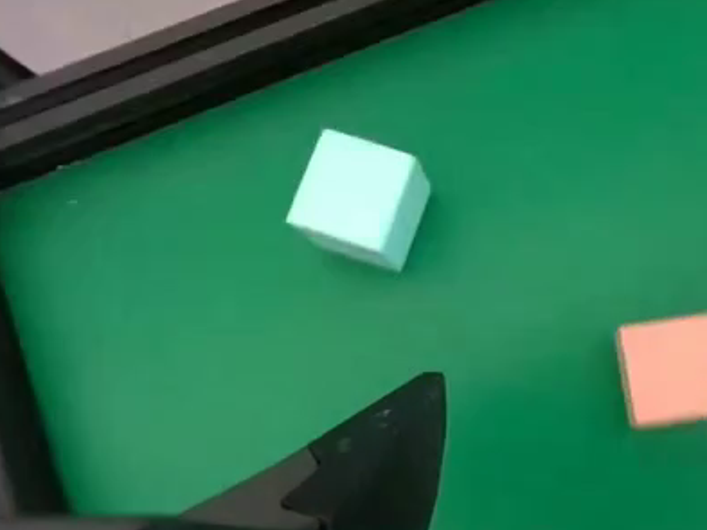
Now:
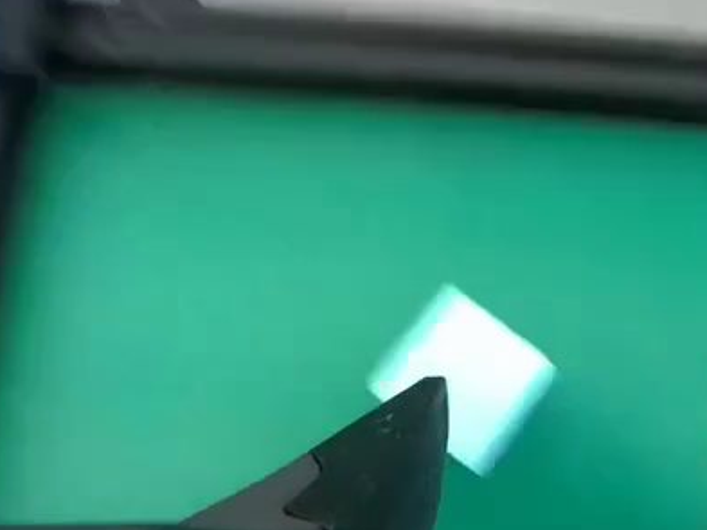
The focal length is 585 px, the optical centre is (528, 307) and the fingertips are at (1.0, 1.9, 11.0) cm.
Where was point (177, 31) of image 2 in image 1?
[44, 107]
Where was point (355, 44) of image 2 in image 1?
[194, 52]
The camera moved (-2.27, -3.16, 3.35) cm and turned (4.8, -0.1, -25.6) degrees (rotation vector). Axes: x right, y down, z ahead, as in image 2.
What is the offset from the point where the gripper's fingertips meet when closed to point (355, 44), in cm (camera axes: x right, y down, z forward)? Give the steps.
Match in image 1: (194, 52)
Lens distortion: small
Without the rotation = (194, 52) rotated by (-4.8, 0.1, 25.6) degrees = (335, -5)
Disparity in y = -5 - 44 = -49 px
Pixels from centre = -5 - 307 = -312 px
Depth = (focal length * move down - pixels from centre * move ahead) / disparity = (585 * (-3.16) - (-312) * 3.35) / (-49) = (-1848.6 - (-1045.2)) / (-49) = -803.4 / (-49) = 16.4 cm
Right of the camera = (x - centre x) * depth / focal length = (355 - 528) * 16.4 / 585 = -4.8 cm
Down from the camera = (y - centre y) * depth / focal length = (44 - 307) * 16.4 / 585 = -7.4 cm
Offset = (right, down, depth) - fingertips = (-4.8, -7.4, 16.4) - (1.0, 1.9, 11.0) = (-5.8, -9.3, 5.4) cm
If I closed now, would that point be between the fingertips? no
